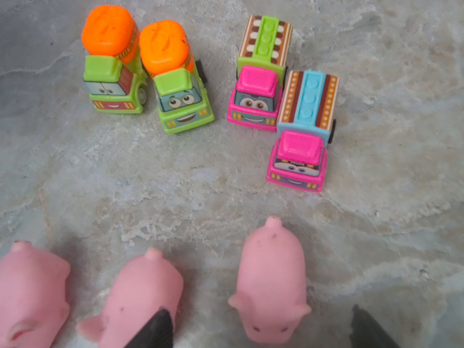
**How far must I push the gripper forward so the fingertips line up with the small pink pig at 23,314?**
1.5 cm

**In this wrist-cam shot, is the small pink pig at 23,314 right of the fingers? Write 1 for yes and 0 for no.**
0

